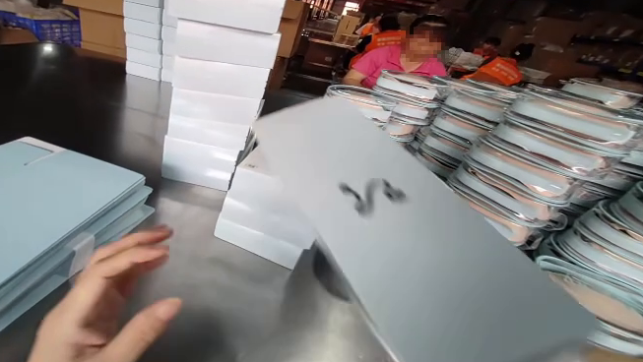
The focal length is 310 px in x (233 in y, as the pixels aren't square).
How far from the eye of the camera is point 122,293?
258 millimetres

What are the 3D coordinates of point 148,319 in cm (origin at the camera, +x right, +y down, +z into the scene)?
(-10.6, 10.8, 20.6)

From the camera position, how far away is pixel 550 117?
19.52 inches

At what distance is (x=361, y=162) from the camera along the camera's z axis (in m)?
0.166

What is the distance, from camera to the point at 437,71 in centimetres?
139.7

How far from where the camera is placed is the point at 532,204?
0.567m

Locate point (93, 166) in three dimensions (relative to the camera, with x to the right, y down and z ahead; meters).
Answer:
(-0.340, -0.025, 0.432)

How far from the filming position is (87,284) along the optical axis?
199 mm

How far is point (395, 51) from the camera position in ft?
4.518

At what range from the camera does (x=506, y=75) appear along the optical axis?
318.5 cm

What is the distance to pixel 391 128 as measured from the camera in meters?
0.740

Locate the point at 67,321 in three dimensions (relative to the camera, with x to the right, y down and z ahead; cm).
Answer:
(-14.8, 10.6, 19.2)
